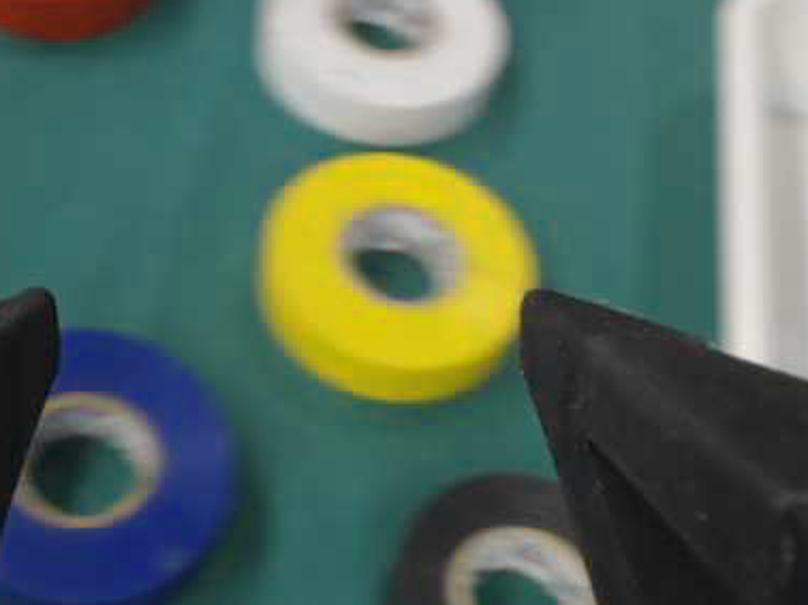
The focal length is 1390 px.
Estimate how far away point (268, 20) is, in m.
0.431
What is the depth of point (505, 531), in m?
0.343
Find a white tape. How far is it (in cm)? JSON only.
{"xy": [368, 92], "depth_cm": 41.8}
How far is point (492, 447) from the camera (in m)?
0.374
